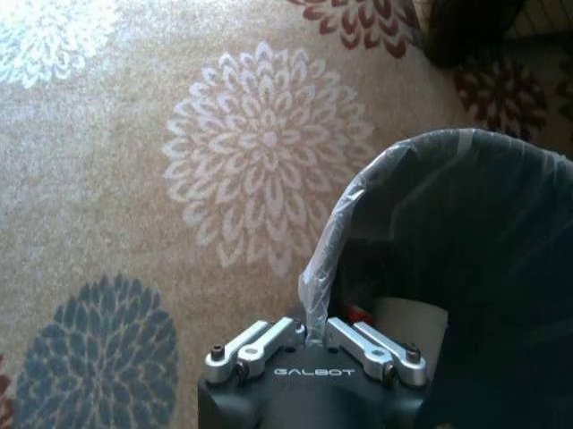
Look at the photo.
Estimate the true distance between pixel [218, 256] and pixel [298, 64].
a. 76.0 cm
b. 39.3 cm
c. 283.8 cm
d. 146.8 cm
b. 39.3 cm
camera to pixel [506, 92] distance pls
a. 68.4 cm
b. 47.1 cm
a. 68.4 cm
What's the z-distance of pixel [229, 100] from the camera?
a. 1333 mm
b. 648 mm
b. 648 mm
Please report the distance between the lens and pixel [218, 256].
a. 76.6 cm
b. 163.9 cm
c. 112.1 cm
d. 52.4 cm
d. 52.4 cm
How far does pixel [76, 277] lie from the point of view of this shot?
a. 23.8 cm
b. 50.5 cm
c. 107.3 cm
b. 50.5 cm
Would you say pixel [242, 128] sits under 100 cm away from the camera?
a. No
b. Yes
b. Yes
